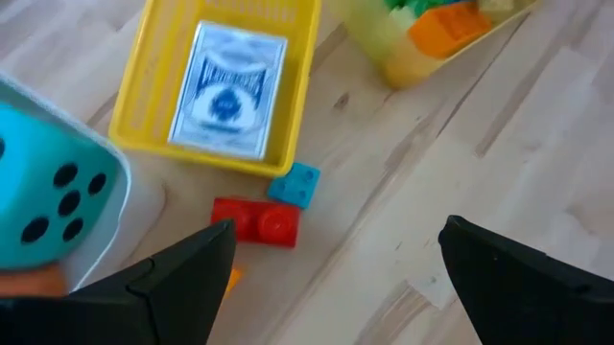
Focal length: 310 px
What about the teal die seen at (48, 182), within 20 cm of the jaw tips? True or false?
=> true
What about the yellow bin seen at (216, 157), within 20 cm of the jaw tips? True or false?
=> true
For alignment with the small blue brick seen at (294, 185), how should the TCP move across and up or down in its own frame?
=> 2.2 cm left, then 3.1 cm down
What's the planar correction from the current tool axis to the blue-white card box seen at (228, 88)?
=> 6.7 cm left, then 3.8 cm up
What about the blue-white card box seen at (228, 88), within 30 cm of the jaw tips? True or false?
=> true
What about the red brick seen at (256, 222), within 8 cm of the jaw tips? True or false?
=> false
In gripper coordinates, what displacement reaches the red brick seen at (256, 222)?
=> 4.7 cm left, then 4.7 cm down, then 9.1 cm forward
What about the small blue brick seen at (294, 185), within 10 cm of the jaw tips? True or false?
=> false
